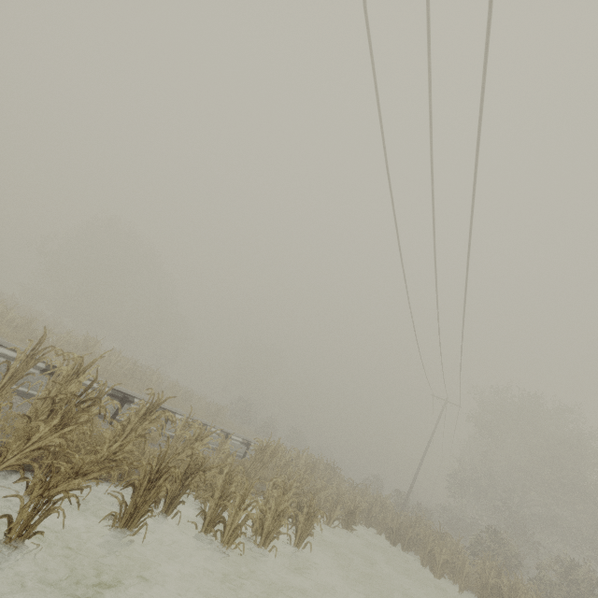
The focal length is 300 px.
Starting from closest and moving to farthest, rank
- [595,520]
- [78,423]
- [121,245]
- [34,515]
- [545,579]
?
[34,515], [78,423], [545,579], [595,520], [121,245]

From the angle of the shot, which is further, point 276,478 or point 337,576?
point 337,576

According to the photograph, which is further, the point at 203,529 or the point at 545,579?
the point at 545,579

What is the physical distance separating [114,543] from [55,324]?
96.5 feet

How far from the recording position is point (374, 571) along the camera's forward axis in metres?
11.8

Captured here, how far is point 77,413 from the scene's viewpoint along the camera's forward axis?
16.8ft

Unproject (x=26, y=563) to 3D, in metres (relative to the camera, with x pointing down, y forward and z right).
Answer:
(3.58, 4.04, -3.68)

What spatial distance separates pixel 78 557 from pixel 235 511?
106 inches

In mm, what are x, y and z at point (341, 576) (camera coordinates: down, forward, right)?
(8810, 9477, 1347)

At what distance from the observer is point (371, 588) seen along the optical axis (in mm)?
9883

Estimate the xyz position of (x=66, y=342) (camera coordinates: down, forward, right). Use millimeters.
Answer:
(2420, 16656, -12935)

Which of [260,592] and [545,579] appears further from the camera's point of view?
[545,579]

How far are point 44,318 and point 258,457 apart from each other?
27.0 meters

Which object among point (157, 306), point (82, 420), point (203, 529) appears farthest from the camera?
point (157, 306)

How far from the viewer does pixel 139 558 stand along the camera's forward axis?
5.35 metres

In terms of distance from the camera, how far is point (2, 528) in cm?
420

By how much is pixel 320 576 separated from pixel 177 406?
17844mm

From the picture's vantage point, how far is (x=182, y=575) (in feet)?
18.1

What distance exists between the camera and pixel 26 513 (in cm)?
345

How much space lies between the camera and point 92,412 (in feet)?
16.8

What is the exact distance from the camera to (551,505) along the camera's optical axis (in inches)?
1177
